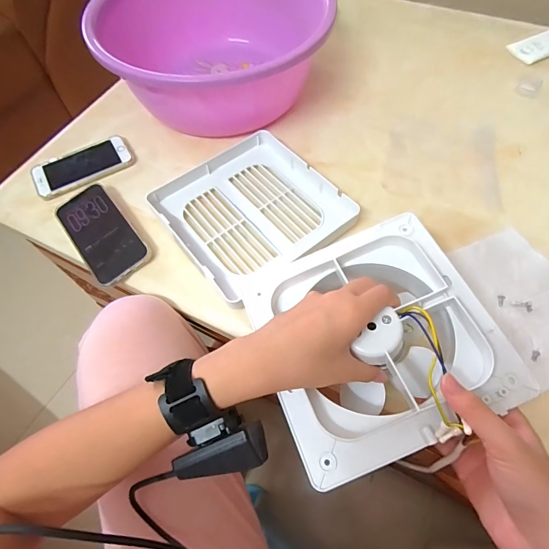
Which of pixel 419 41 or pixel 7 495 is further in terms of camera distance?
pixel 419 41

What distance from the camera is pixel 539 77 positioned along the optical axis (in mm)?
568

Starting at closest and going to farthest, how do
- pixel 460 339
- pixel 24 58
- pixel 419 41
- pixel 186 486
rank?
pixel 460 339
pixel 186 486
pixel 419 41
pixel 24 58

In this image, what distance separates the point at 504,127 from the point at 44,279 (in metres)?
1.291

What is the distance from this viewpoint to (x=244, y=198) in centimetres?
48.8

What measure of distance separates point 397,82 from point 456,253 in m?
0.341

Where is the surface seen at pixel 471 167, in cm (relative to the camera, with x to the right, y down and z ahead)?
(27.4, -14.9, 50.0)

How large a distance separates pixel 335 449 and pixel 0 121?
4.106 ft

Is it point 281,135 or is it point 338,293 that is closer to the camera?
point 338,293

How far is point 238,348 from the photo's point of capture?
10.75 inches

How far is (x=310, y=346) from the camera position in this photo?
0.267 m

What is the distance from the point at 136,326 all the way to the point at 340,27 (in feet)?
2.234

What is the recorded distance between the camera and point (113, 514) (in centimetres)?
36.7

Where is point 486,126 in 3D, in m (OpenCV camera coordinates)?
(0.316, -0.220, 0.536)

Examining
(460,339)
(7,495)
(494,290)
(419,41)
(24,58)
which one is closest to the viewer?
(7,495)

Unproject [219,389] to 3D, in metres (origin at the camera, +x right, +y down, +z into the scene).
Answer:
(-0.039, 0.082, 0.257)

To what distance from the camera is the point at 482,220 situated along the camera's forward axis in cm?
46.2

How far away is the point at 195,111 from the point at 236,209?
0.527 feet

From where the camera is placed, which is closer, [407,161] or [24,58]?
[407,161]

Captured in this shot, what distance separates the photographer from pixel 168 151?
0.541 m

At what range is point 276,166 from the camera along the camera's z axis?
508mm

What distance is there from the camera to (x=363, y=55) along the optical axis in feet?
2.162

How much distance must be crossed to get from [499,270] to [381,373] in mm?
216
